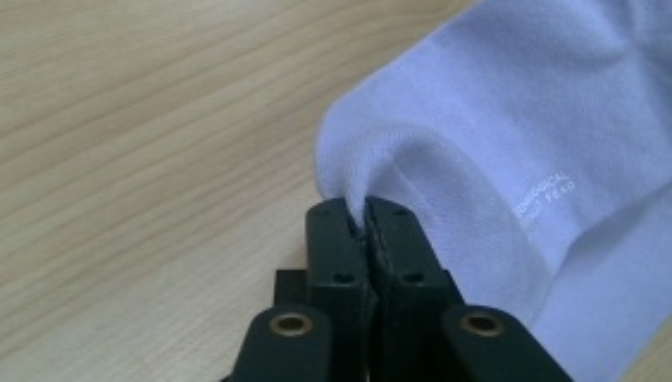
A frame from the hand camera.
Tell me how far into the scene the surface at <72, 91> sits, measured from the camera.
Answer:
19.6 cm
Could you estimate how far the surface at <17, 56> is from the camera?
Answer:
19.9 cm
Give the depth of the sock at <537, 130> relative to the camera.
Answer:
15.8 cm
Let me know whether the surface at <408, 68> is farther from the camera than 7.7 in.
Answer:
No
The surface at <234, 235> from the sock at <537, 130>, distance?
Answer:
10.3 cm
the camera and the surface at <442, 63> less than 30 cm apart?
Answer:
Yes
